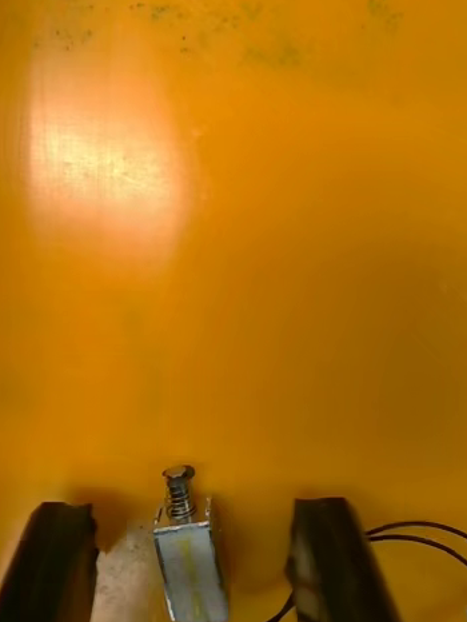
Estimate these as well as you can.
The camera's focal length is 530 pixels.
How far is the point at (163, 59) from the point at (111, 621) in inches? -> about 4.5 in
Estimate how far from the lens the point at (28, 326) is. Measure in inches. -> about 4.0 in
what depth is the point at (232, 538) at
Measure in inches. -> about 4.3 in
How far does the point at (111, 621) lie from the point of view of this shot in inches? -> about 4.4 in
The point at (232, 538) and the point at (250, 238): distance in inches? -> about 2.4 in
